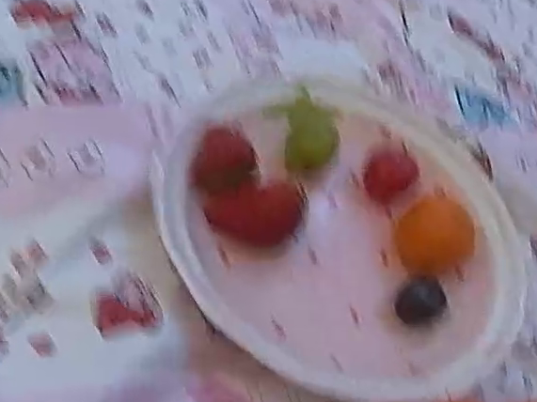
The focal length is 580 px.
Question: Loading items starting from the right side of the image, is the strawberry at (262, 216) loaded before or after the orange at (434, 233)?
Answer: after

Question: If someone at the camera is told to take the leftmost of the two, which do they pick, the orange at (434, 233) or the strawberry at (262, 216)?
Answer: the strawberry

